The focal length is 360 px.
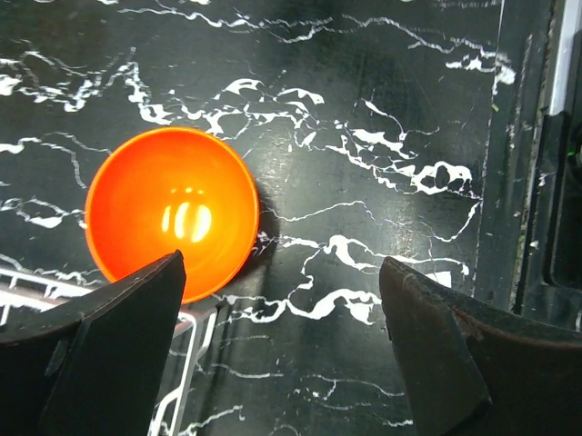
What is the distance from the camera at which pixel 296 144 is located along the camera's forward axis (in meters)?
0.277

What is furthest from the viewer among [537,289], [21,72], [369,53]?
[21,72]

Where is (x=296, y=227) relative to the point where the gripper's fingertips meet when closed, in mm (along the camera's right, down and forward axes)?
(10, -14, 122)

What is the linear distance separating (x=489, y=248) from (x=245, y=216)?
0.584 ft

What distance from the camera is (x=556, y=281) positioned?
0.251 m

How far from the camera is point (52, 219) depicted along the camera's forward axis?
28.9 centimetres

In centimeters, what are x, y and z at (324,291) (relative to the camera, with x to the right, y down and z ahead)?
(2.9, 5.2, 26.5)

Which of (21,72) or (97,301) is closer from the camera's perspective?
(97,301)

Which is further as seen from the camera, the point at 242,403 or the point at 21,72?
the point at 21,72

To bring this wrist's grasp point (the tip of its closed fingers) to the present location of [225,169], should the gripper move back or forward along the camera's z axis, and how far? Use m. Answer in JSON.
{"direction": "forward", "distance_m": 0.086}

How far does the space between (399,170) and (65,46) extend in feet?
0.978

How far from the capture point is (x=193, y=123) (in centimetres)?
28.6

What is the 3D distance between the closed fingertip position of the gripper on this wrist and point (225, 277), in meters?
0.080

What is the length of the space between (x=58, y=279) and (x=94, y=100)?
0.492ft

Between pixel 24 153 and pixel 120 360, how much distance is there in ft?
0.933

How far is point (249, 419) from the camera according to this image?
261mm

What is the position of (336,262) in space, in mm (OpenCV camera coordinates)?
(39, 31, 266)

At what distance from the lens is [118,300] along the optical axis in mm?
97

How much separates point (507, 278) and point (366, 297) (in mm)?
103

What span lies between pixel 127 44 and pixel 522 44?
0.316 m

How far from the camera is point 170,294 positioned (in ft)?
0.437

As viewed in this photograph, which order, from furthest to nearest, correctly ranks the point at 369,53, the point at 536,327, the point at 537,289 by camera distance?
the point at 369,53 → the point at 537,289 → the point at 536,327

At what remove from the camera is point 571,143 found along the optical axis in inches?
10.14

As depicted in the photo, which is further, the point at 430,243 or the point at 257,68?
the point at 257,68

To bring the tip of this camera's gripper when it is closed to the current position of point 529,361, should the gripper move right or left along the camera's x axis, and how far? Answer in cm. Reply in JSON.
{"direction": "right", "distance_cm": 4.2}

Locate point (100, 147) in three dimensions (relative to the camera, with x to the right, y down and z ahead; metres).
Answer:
(-0.151, -0.060, 0.291)

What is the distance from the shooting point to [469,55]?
273 millimetres
